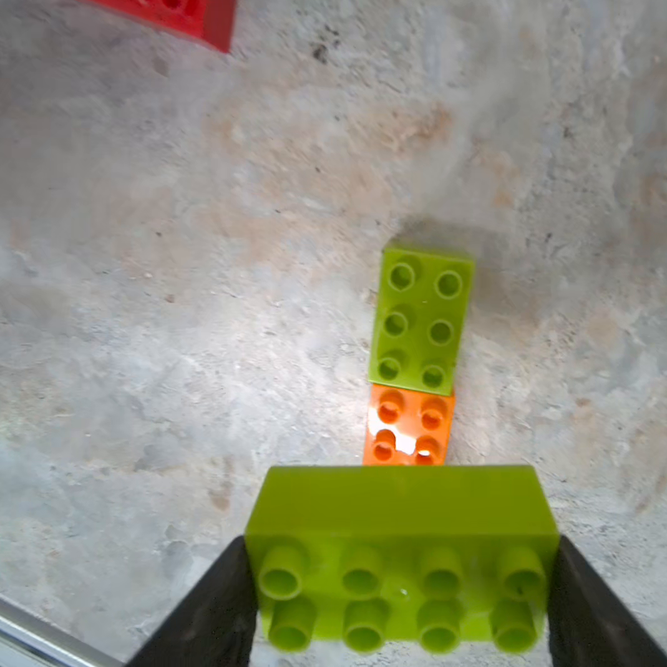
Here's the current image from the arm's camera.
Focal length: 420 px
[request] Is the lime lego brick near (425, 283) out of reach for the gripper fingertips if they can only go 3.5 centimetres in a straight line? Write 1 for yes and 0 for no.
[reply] 1
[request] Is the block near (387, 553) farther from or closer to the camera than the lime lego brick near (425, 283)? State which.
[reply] closer
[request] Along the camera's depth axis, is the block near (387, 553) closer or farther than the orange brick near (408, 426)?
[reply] closer
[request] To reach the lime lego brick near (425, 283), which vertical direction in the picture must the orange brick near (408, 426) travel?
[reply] up
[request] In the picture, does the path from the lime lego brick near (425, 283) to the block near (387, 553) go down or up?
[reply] down
